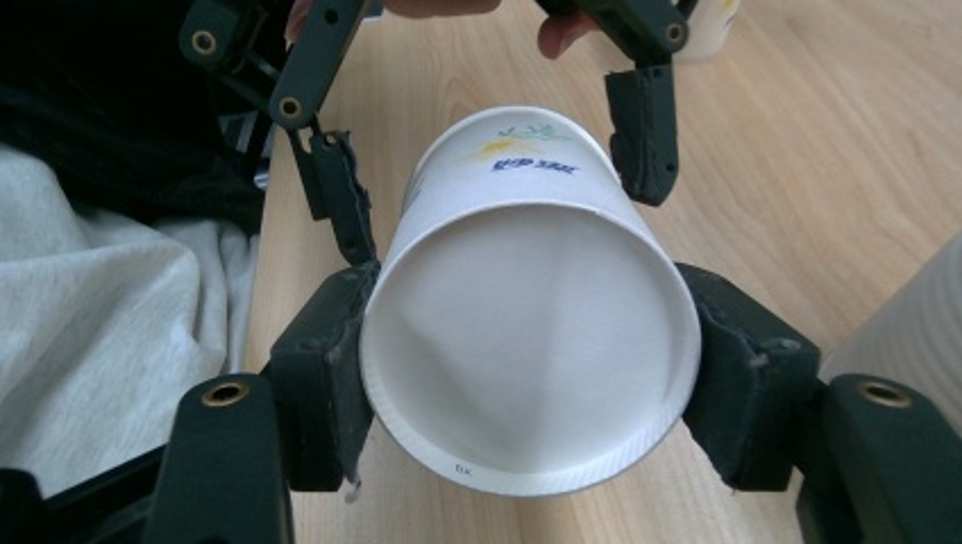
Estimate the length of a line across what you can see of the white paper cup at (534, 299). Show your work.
Actual span ~ 5.0 cm
Endpoints: (372, 401), (647, 229)
Span in pixels = sqrt((647 - 372)**2 + (401 - 229)**2) = 324 px
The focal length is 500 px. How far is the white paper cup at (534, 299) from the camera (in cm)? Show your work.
Depth = focal length * actual span / span in pixels = 500 * 5.0 / 324 = 7.7 cm
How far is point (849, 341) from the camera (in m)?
0.173
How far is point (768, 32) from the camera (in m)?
0.315
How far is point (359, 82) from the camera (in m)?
0.351
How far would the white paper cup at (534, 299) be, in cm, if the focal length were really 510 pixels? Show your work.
Depth = focal length * actual span / span in pixels = 510 * 5.0 / 324 = 7.9 cm
